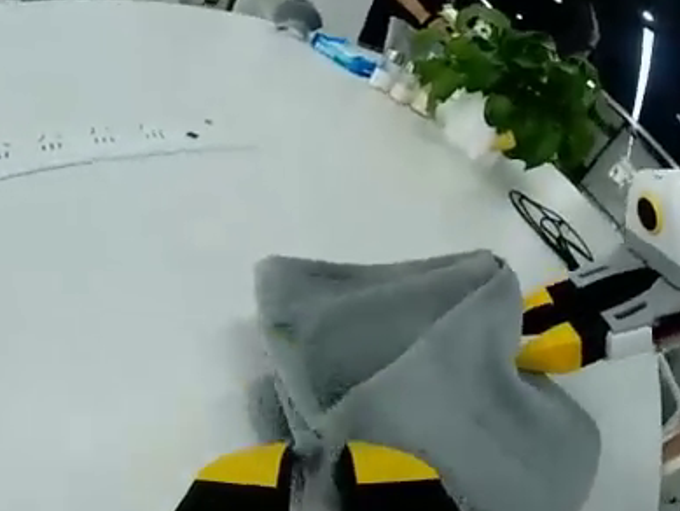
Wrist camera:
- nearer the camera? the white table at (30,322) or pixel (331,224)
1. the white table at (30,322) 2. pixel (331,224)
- 1
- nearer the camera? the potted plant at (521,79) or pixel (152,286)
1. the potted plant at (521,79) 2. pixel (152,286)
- 2
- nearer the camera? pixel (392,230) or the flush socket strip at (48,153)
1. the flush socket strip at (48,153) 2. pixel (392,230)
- 1
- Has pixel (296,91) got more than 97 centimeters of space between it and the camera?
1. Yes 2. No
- 2
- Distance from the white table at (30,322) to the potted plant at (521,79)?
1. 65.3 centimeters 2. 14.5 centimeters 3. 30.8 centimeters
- 1
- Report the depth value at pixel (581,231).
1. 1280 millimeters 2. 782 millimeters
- 2
